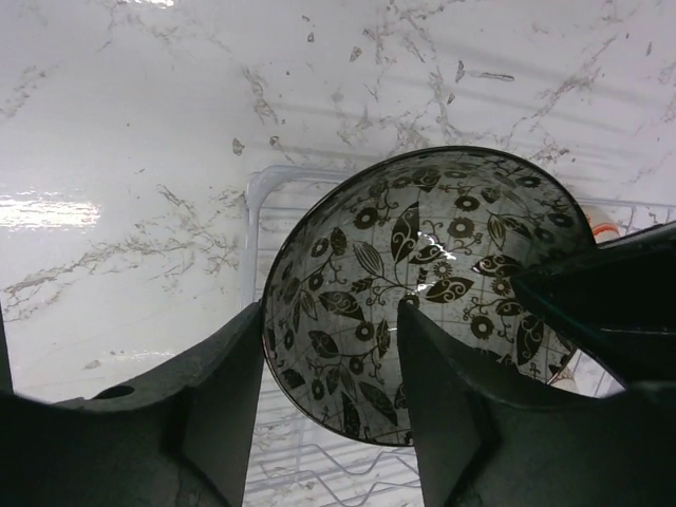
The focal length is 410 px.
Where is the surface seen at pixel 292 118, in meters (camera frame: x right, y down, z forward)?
(-0.030, -0.093, 0.283)

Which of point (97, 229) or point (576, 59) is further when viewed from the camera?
point (576, 59)

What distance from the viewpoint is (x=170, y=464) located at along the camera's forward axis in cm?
6.5

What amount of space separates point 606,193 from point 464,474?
1.554 ft

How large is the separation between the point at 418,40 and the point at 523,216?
20.5 centimetres

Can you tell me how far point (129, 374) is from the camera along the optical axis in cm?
29.8

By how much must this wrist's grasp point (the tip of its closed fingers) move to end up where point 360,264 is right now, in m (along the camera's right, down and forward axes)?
(0.013, -0.016, 0.031)

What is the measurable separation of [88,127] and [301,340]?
0.185 metres

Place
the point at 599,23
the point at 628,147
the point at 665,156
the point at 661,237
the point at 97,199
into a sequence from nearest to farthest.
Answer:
1. the point at 661,237
2. the point at 97,199
3. the point at 599,23
4. the point at 628,147
5. the point at 665,156

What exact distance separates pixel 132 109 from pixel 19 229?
97 millimetres

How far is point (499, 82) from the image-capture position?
34.1cm

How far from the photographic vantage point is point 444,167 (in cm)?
14.2

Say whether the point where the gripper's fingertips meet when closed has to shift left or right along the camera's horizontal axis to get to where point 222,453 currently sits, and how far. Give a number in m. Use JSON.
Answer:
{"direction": "left", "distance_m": 0.024}

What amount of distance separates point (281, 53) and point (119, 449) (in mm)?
265

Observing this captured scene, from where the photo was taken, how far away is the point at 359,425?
0.163 metres

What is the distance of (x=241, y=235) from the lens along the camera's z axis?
11.69 inches

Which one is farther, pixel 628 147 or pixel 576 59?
pixel 628 147

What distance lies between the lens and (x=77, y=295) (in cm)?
26.6

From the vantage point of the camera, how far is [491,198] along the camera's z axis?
15.6 cm

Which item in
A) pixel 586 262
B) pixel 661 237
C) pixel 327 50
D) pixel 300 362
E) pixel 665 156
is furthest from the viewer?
pixel 665 156

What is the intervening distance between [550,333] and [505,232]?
43 mm

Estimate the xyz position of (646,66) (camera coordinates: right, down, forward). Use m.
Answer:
(0.307, -0.186, 0.404)

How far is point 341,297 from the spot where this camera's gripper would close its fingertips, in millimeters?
32

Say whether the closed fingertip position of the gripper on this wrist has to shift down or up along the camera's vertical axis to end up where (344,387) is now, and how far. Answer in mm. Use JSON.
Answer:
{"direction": "down", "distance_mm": 34}

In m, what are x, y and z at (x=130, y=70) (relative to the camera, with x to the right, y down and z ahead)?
(-0.119, -0.106, 0.236)

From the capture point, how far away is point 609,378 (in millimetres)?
597
